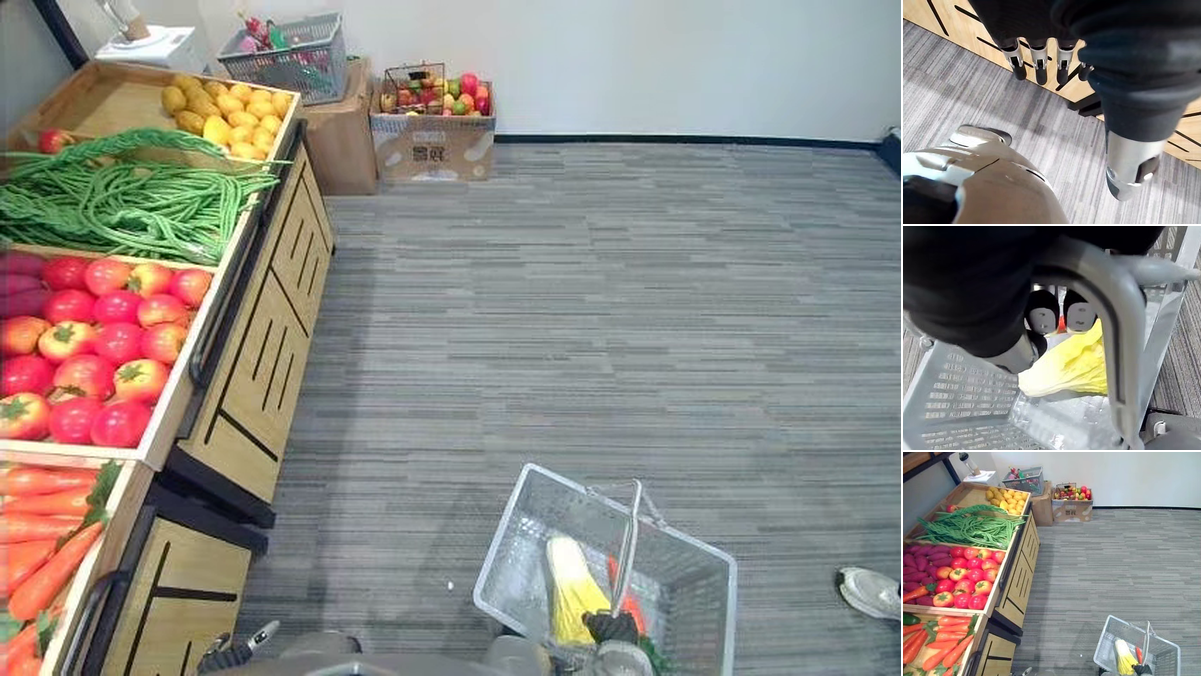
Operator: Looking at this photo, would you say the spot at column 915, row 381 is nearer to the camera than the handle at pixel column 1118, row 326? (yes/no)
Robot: No.
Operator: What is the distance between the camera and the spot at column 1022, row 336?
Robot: 8.9 centimeters.
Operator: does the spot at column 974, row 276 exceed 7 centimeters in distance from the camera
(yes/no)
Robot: No.
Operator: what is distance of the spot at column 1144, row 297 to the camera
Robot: 6.2 centimeters.
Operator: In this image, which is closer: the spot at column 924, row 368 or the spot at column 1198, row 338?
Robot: The spot at column 924, row 368.
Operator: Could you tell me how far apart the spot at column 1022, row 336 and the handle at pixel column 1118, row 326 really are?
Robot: 4.4 centimeters.
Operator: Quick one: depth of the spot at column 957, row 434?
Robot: 28.6 centimeters.
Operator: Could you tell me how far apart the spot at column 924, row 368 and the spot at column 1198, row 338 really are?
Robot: 57.3 centimeters.
